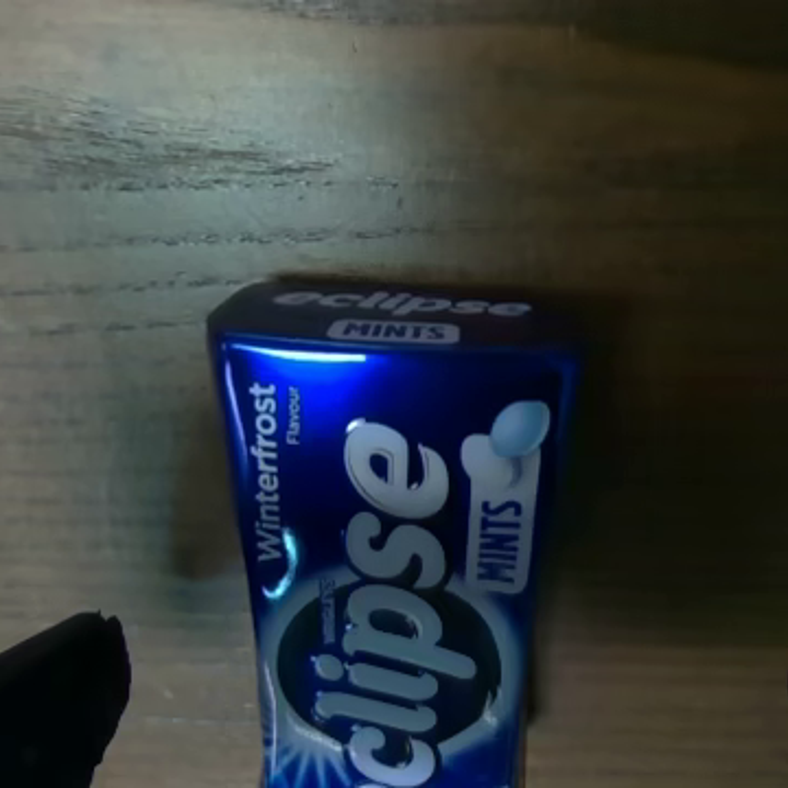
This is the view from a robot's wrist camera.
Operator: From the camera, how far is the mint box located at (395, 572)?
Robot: The depth is 3.1 inches.
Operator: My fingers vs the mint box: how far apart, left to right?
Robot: I'd say 0.3 inches to the left.
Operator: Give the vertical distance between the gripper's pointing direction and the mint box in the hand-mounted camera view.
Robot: 0.8 inches up relative to the gripper axis.
